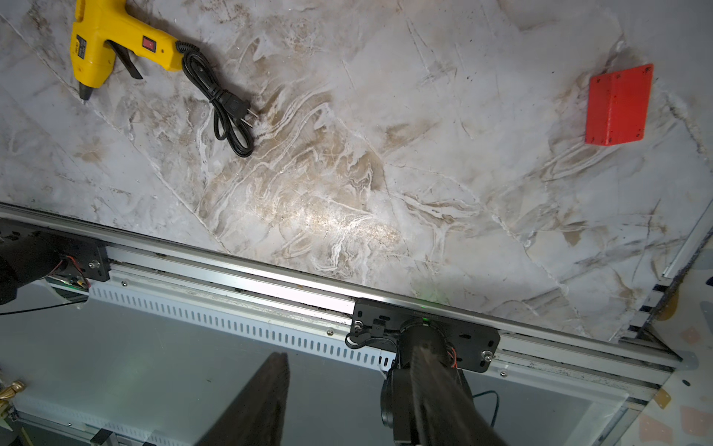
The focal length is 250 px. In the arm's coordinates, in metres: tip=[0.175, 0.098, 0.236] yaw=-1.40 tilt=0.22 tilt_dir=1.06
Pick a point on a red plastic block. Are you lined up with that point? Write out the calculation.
Red plastic block: pixel (620, 90)
Where the gripper would land: (385, 203)
Error right in the picture ≈ 0.197 m
Error up in the picture ≈ 0.109 m
Picture right, in the arm's axes = (cos(yaw), sin(yaw)) = (cos(-1.40), sin(-1.40)) = (0.170, -0.985)
Picture up, in the arm's axes = (-sin(yaw), cos(yaw)) = (0.985, 0.170)
Move = error right × picture right + error up × picture up = 0.197 × (0.170, -0.985) + 0.109 × (0.985, 0.170) = (0.141, -0.176) m
Target = tip + move = (0.175, 0.098) + (0.141, -0.176) = (0.316, -0.078) m
Length of the move = √(0.141² + (-0.176)²) = 0.226 m
Lined up (within 0.02 m)? 0.226 ≥ 0.02, so no
